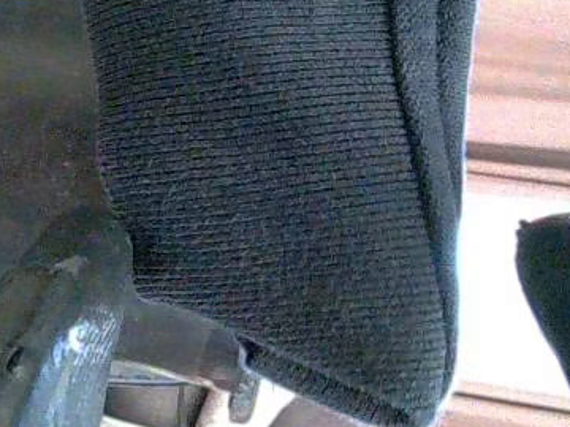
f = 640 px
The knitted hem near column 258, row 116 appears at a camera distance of 10.4 centimeters.
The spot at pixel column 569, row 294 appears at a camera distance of 9.9 centimeters.
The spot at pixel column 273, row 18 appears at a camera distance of 10.4 centimeters.
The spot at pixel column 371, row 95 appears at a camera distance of 10.6 centimeters.
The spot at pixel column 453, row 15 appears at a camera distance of 10.8 centimeters.
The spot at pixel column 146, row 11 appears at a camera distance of 10.5 centimeters.
